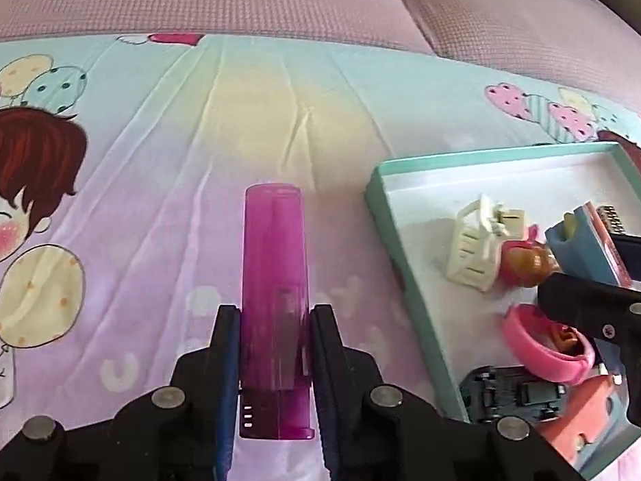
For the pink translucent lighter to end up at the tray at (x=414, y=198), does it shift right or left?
right
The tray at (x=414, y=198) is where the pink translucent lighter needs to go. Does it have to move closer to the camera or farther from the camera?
farther
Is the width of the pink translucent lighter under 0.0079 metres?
no
